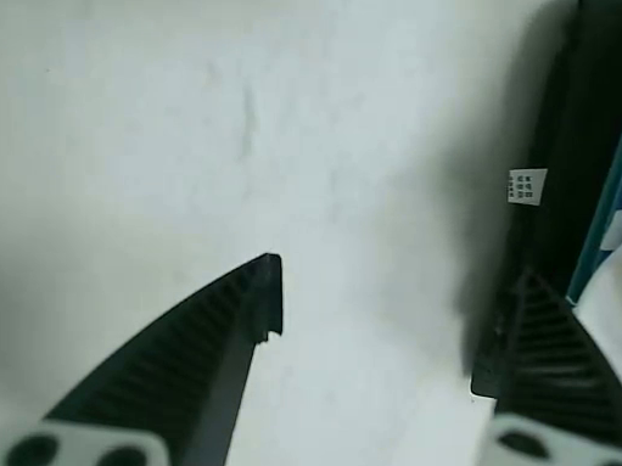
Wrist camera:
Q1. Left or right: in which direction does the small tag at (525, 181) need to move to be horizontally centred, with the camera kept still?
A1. left

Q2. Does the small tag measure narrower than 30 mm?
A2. yes

